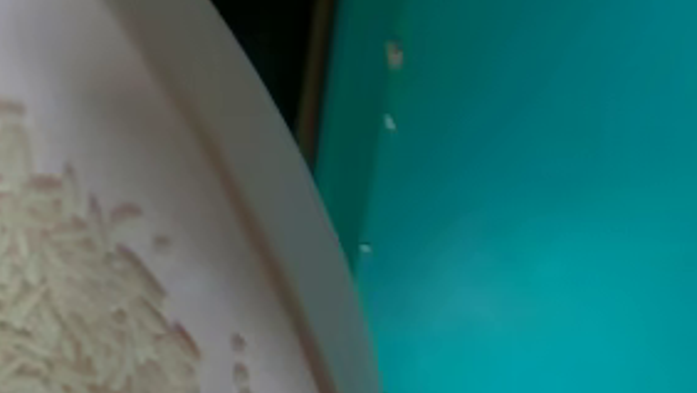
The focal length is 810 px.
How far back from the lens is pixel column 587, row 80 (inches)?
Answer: 8.5 in
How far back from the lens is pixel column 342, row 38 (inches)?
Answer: 8.3 in
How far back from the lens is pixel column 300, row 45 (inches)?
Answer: 8.8 in
